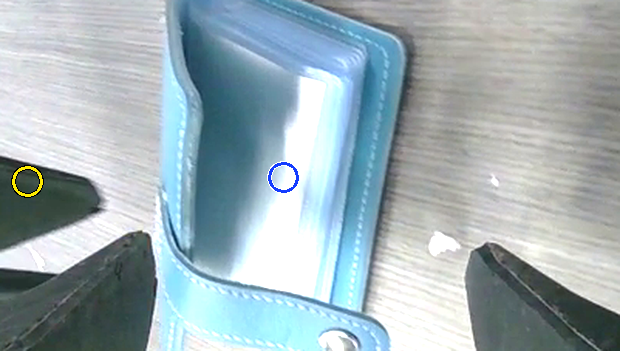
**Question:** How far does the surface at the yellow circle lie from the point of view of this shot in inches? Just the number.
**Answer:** 8.7

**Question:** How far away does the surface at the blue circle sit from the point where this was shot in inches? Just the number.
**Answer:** 7.7

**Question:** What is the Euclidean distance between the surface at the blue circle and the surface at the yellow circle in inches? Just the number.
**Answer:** 3.5

